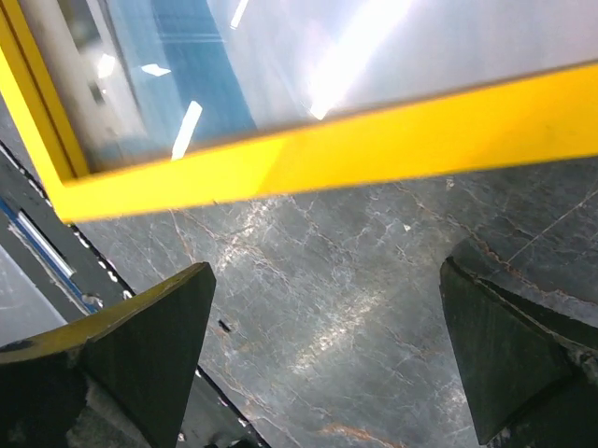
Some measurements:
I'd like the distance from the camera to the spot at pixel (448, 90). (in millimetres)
around 123 mm
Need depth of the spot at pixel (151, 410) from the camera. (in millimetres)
around 102 mm
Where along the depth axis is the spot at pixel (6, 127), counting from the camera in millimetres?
around 304 mm
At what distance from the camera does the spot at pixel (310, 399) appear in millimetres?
around 226 mm
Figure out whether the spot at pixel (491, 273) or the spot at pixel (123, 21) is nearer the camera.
the spot at pixel (491, 273)
